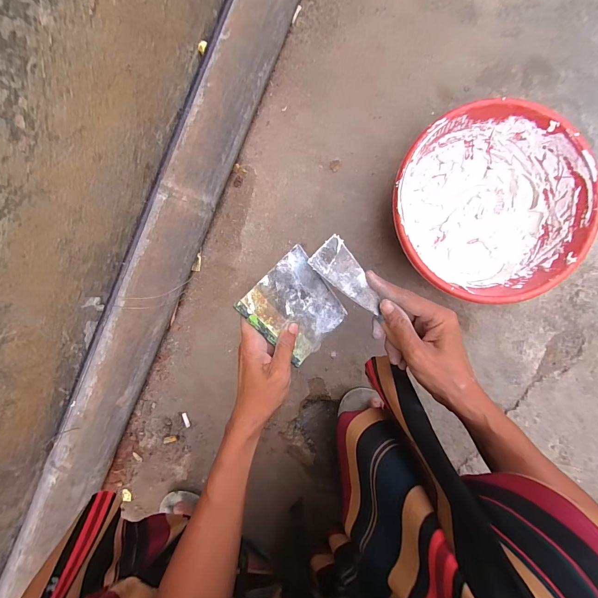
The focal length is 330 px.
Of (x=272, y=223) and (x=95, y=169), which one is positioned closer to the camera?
(x=95, y=169)

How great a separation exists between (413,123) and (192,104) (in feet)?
1.106

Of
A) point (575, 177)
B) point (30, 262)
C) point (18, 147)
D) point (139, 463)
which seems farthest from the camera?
point (139, 463)

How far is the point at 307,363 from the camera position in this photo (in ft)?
1.771

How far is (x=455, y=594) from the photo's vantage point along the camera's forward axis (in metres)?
0.156

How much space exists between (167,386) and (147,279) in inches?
7.92

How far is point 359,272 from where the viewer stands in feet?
1.079

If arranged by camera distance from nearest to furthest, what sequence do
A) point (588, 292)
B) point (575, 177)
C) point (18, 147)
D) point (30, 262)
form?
point (18, 147) < point (30, 262) < point (575, 177) < point (588, 292)

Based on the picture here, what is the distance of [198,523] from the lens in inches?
12.45

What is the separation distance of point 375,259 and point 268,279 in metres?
0.260

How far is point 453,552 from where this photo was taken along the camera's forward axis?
172mm

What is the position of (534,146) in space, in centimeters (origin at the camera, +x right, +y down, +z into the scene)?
(33.7, -21.8, 46.5)

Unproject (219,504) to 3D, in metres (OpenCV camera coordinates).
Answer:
(-0.078, 0.203, 0.321)

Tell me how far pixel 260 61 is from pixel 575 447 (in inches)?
30.11

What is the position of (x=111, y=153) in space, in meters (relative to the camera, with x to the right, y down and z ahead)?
(-0.219, -0.170, 0.386)

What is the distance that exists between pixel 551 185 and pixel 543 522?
0.482 meters

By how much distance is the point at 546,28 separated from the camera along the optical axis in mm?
508

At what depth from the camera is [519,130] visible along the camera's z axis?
1.498 feet

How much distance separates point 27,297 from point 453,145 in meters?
0.587

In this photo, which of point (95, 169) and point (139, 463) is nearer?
point (95, 169)

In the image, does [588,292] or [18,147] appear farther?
[588,292]

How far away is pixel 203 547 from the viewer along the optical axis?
0.309 m

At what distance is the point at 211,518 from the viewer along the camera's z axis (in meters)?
0.316
